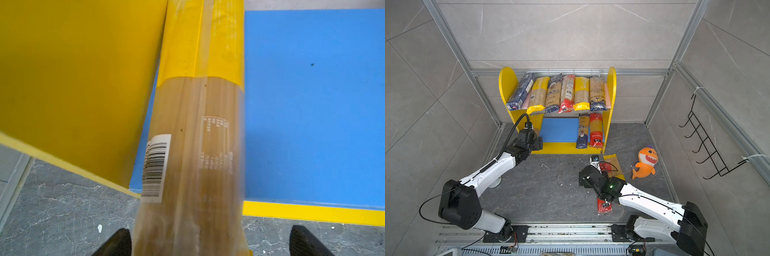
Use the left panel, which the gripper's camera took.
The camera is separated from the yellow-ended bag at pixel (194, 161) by 121 millimeters.
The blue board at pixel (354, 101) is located 164 millimeters from the end effector's fingertips.
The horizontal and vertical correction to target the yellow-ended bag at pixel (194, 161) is 9 millimeters to the left and 18 millimeters up.
